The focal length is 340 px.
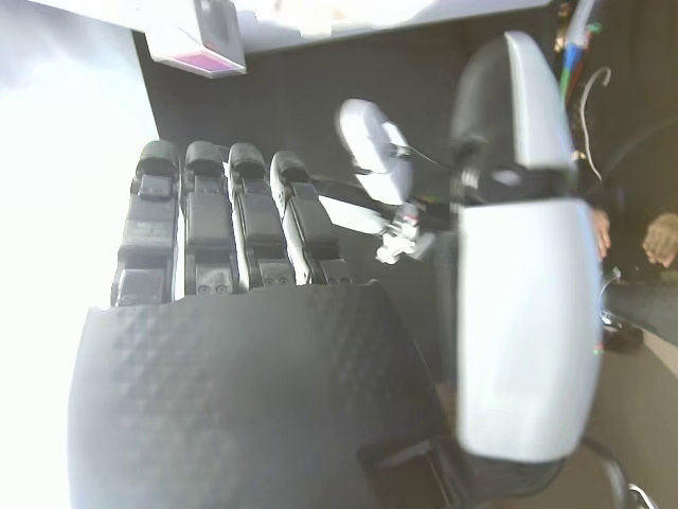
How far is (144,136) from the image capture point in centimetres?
50.9
